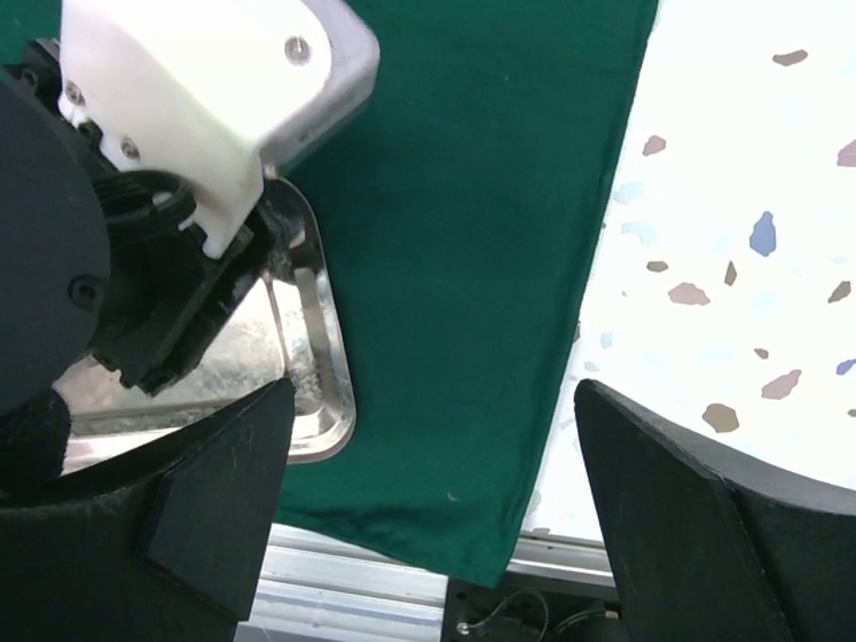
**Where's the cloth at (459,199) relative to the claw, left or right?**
The cloth at (459,199)? right.

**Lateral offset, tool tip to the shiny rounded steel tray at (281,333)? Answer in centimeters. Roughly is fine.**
From here, 9 cm left.

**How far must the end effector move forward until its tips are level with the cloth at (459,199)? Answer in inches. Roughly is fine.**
5 in forward.

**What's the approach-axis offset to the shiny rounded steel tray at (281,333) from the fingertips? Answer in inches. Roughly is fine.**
Something like 4 in.

